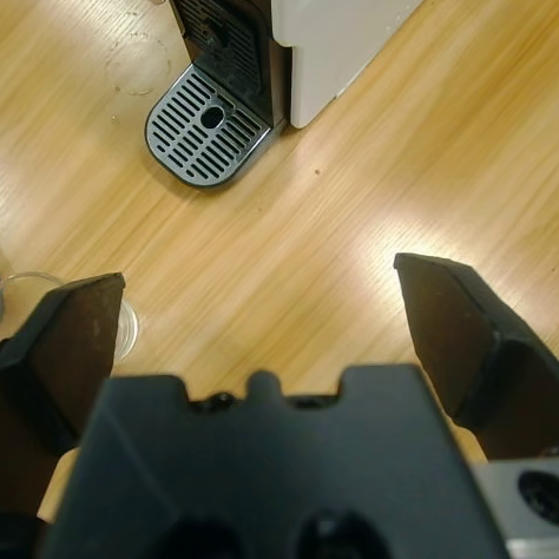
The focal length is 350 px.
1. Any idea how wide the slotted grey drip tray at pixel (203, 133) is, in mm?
82
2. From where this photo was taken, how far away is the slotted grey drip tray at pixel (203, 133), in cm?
27.1
